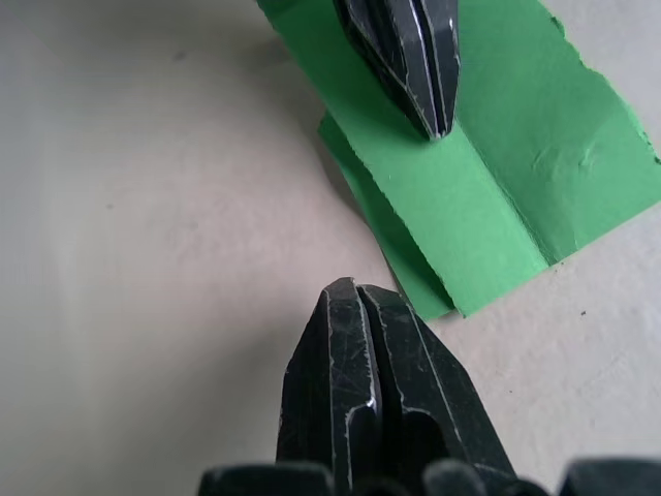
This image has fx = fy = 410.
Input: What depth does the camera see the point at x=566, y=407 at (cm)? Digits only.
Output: 10.3
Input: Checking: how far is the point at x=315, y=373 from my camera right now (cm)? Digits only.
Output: 6.4
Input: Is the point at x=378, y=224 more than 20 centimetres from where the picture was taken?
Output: No
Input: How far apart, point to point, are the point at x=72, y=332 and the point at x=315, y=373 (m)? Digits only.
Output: 0.104
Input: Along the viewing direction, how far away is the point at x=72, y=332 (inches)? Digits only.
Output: 5.1
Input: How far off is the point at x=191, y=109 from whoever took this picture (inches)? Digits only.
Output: 6.2
